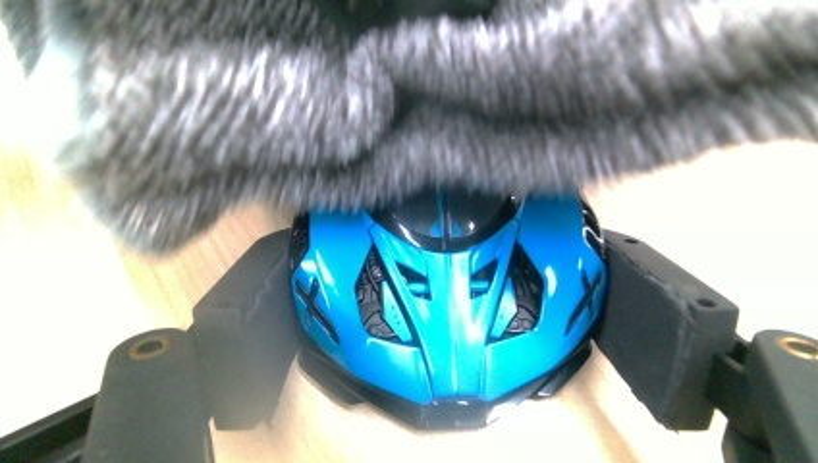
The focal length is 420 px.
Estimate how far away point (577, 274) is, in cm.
7.5
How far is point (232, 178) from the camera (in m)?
0.066
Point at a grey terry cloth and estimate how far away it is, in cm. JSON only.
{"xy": [251, 103], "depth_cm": 6.0}
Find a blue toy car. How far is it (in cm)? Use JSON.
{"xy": [450, 282], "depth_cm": 7.4}
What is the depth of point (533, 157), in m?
0.069
